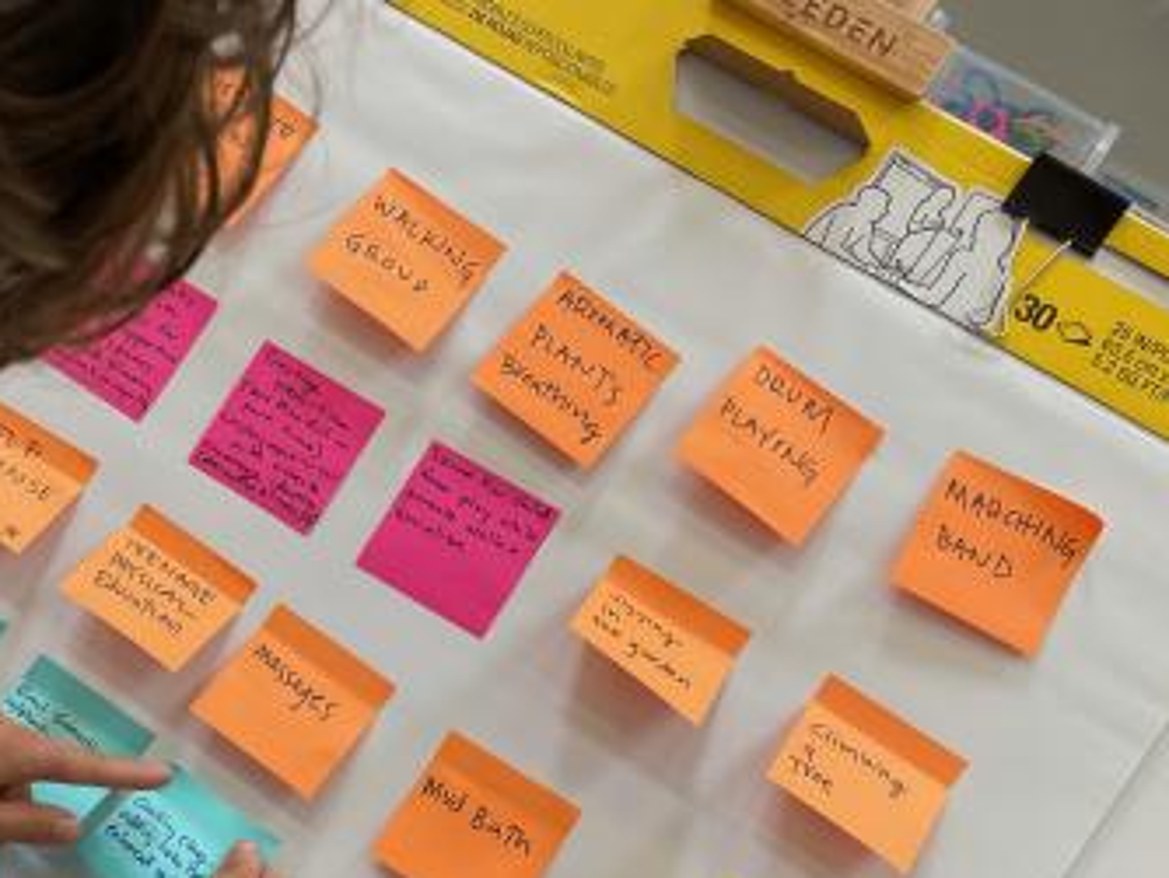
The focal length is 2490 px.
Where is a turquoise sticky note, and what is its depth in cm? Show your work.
Position in the image: (166, 841)
Edge pixels: (82, 862), (264, 830)
Apparent span = √((264 − 82)² + (862 − 830)²) = 185 px
True span ≈ 9.3 cm
Depth = focal length × true span ÷ apparent span = 2490 × 9.3 ÷ 185 = 125.2 cm
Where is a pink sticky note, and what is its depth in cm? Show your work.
Position in the image: (456, 536)
Edge pixels: (365, 571), (551, 505)
Apparent span = √((551 − 365)² + (571 − 505)²) = 197 px
True span ≈ 9.8 cm
Depth = focal length × true span ÷ apparent span = 2490 × 9.8 ÷ 197 = 123.9 cm
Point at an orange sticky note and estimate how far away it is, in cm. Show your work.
Position in the image: (778, 445)
Edge pixels: (708, 404), (848, 484)
Apparent span = √((848 − 708)² + (484 − 404)²) = 161 px
True span ≈ 7.8 cm
Depth = focal length × true span ÷ apparent span = 2490 × 7.8 ÷ 161 = 120.6 cm
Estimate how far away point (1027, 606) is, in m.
1.18
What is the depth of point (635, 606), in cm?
121.4
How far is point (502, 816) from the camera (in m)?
1.22
